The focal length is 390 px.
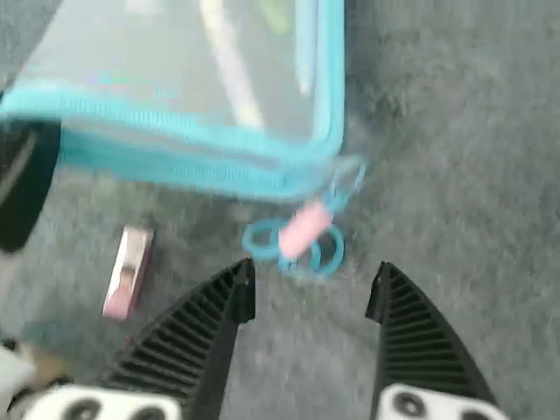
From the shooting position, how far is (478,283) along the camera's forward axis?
26.4 cm

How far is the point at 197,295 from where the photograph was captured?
0.109 m

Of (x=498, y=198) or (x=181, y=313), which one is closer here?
(x=181, y=313)

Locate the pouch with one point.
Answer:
[157,70]

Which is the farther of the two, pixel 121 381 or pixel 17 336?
pixel 17 336

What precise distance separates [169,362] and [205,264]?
0.181 metres

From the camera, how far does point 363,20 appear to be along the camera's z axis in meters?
0.249

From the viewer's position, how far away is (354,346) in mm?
267

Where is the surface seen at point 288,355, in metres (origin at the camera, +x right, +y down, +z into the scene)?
(0.000, 0.099, 0.268)

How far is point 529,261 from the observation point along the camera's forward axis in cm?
26.3

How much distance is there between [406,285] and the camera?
11.6 cm

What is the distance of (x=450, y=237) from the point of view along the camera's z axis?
0.860 feet

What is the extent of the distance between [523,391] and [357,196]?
0.175 metres

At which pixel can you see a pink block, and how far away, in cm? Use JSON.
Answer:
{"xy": [125, 274], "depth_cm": 25.0}

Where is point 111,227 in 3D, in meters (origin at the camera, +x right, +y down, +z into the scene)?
(-0.118, 0.012, 0.264)

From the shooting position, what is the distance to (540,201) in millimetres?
259

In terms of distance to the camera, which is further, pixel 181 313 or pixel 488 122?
pixel 488 122

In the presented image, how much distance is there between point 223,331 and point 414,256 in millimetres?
190

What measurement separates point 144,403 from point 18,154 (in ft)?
0.307
